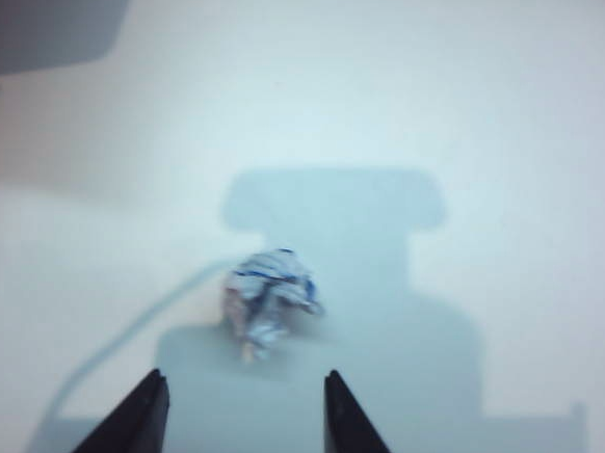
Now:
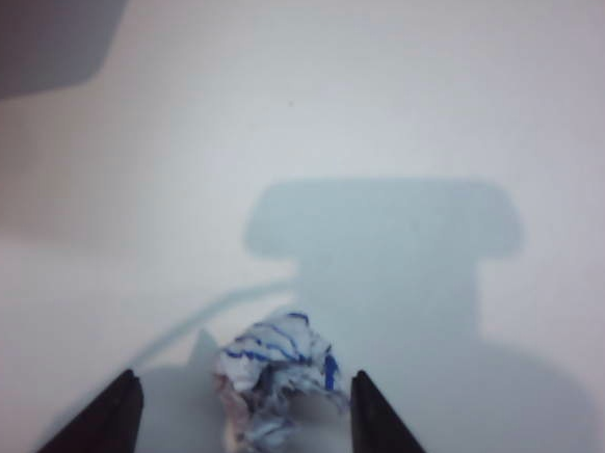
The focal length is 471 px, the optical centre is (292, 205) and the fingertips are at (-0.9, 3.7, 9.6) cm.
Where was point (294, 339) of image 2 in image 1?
[286, 264]
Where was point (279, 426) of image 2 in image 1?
[273, 328]
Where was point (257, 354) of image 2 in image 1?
[259, 273]
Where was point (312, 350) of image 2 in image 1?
[298, 273]
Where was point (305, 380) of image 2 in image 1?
[292, 293]
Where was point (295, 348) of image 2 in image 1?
[287, 270]
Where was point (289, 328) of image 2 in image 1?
[281, 257]
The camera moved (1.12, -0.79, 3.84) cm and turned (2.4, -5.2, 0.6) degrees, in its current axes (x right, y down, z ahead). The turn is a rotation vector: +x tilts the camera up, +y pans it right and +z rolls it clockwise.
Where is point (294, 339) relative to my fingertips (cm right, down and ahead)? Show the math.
In image 1: (286, 264)
Lens distortion: small
With the camera's turn undone = (286, 264) rotated by (-2.4, 5.2, -0.6) degrees = (330, 284)
Parallax in y = 284 - 339 = -55 px
Pixels from centre = 284 - 205 = 79 px
Depth = (focal length × move down - pixels from centre × move ahead) / parallax = (471 × (-0.79) - 79 × 3.84) / (-55) = (-372.09 - 303.36) / (-55) = -675.45 / (-55) = 12.3 cm
Right of the camera = (x - centre x) × depth / focal length = (294 - 292) × 12.3 / 471 = 0.1 cm
Down from the camera = (y - centre y) × depth / focal length = (339 - 205) × 12.3 / 471 = 3.5 cm
Offset = (right, down, depth) - fingertips = (0.1, 3.5, 12.3) - (-0.9, 3.7, 9.6) = (1.0, -0.2, 2.7) cm
Between the fingers? no
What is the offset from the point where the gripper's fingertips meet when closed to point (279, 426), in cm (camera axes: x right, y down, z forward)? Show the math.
In image 1: (273, 328)
Lens distortion: small
With the camera's turn undone = (273, 328) rotated by (-2.4, 5.2, -0.6) degrees = (317, 349)
Parallax in y = 349 - 426 = -77 px
Pixels from centre = 349 - 205 = 144 px
Depth = (focal length × move down - pixels from centre × move ahead) / parallax = (471 × (-0.79) - 144 × 3.84) / (-77) = (-372.09 - 552.96) / (-77) = -925.05 / (-77) = 12.0 cm
Right of the camera = (x - centre x) × depth / focal length = (279 - 292) × 12.0 / 471 = -0.3 cm
Down from the camera = (y - centre y) × depth / focal length = (426 - 205) × 12.0 / 471 = 5.6 cm
Offset = (right, down, depth) - fingertips = (-0.3, 5.6, 12.0) - (-0.9, 3.7, 9.6) = (0.6, 1.9, 2.4) cm
Between the fingers? no
